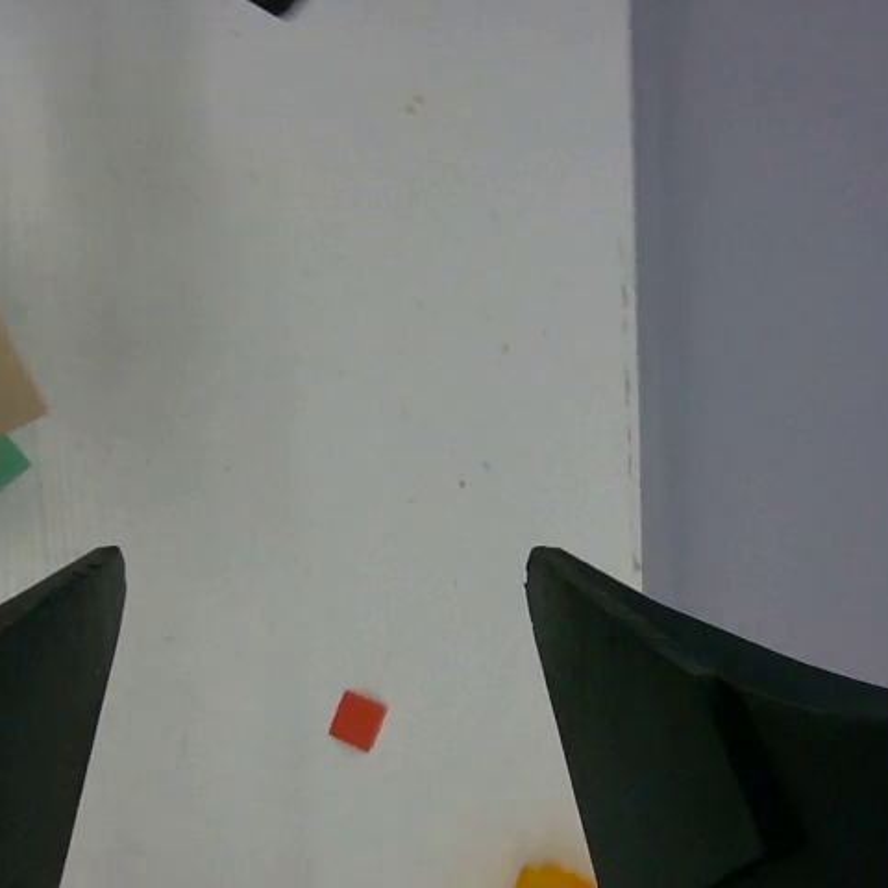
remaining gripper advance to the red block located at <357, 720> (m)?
0.09
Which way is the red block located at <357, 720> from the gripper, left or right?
right
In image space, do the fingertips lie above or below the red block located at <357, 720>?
above
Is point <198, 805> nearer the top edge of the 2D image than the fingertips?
no
